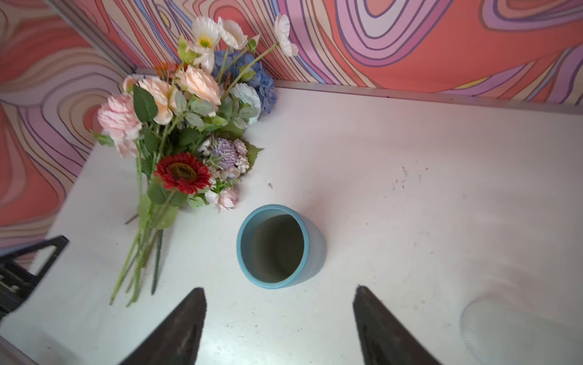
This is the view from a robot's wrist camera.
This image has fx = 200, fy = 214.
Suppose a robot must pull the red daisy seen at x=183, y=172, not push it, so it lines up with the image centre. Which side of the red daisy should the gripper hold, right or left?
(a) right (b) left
a
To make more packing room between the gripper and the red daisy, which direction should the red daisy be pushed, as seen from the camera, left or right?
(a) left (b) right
a
